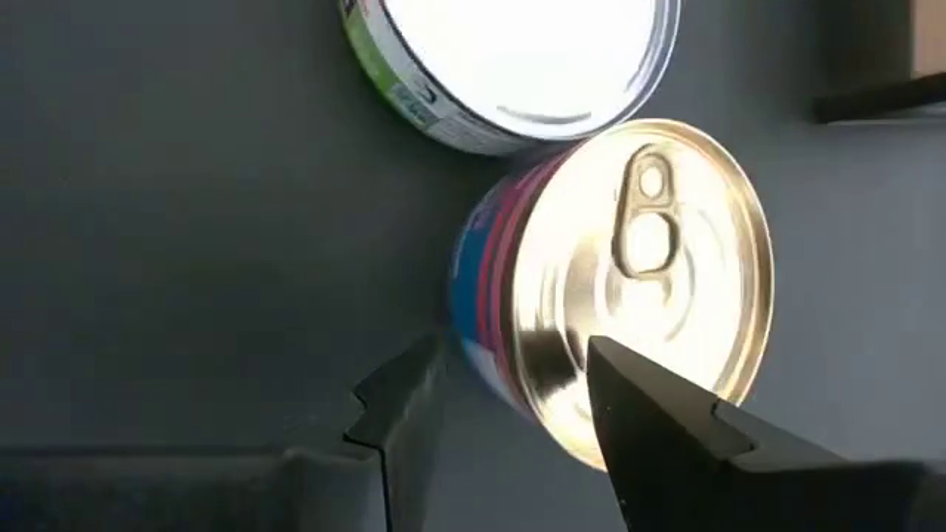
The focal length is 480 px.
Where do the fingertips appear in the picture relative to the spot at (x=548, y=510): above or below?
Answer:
above
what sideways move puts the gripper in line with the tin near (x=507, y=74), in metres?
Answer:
0.004 meters left
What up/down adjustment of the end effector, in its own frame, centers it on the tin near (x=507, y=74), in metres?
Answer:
0.059 meters up
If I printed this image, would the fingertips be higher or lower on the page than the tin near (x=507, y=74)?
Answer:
lower
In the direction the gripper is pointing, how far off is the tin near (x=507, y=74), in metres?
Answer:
~0.022 meters
